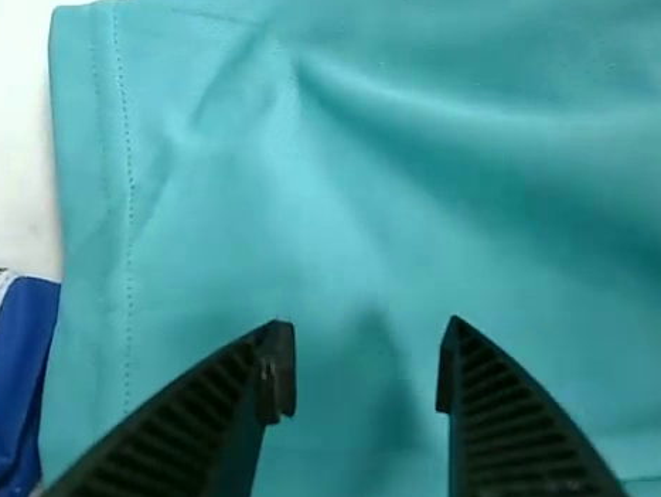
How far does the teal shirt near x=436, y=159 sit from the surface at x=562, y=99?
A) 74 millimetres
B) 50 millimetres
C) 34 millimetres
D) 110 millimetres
C
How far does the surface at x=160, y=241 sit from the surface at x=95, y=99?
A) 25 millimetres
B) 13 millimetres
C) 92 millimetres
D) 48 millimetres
D
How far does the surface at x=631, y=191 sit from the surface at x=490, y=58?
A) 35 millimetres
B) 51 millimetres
B
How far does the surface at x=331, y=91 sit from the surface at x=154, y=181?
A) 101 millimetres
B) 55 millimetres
B
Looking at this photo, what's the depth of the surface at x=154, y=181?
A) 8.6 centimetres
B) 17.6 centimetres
B
